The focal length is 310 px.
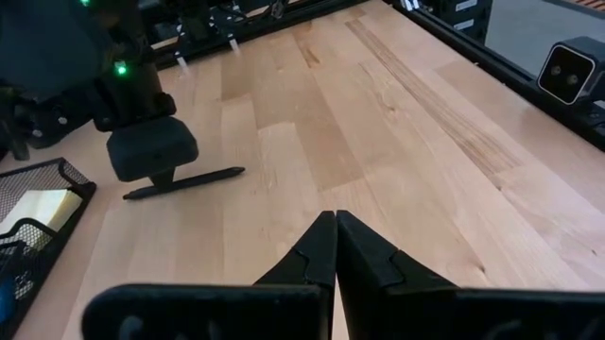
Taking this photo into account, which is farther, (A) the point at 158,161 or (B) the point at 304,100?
(B) the point at 304,100

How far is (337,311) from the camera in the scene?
216 millimetres

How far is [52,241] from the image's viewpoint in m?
0.320

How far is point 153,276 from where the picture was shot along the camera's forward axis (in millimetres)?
273

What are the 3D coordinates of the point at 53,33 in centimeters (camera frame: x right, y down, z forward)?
(-13.7, -7.6, 16.4)

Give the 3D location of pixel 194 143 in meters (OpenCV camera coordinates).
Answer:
(-0.090, -0.024, 0.248)

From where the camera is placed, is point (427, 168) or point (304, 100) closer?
point (427, 168)

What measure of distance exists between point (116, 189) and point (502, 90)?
464 millimetres

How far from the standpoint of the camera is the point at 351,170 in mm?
304

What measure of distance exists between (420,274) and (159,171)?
230 mm

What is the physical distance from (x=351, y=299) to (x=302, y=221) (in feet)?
0.639

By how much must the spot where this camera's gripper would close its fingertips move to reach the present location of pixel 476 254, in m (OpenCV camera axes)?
(0.114, 0.040, 0.110)

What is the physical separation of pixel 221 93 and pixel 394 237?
0.359 metres

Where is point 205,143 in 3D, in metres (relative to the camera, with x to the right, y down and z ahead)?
(-0.129, -0.039, 0.396)

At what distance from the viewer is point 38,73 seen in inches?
6.71

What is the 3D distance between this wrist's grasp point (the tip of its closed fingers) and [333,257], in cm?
3.6

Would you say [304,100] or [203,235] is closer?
[203,235]

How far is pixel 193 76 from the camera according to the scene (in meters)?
0.551

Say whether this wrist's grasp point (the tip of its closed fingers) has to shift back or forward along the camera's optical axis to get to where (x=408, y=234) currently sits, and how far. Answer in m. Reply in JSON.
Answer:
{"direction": "forward", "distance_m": 0.133}

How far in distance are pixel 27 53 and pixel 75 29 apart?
0.028m

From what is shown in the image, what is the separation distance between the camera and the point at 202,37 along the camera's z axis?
1.947 feet

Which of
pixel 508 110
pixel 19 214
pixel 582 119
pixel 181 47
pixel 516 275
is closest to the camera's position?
pixel 516 275

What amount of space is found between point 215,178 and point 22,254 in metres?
0.197

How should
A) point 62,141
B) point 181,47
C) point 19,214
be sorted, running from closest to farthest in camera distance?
point 19,214 < point 62,141 < point 181,47

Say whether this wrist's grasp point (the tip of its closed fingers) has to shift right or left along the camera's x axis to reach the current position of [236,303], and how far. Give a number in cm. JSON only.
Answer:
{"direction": "left", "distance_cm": 1.8}

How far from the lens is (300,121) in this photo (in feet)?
1.248

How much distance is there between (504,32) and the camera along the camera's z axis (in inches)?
68.90
